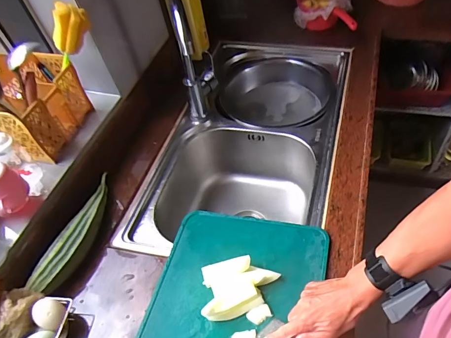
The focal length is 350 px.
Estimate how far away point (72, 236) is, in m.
0.661
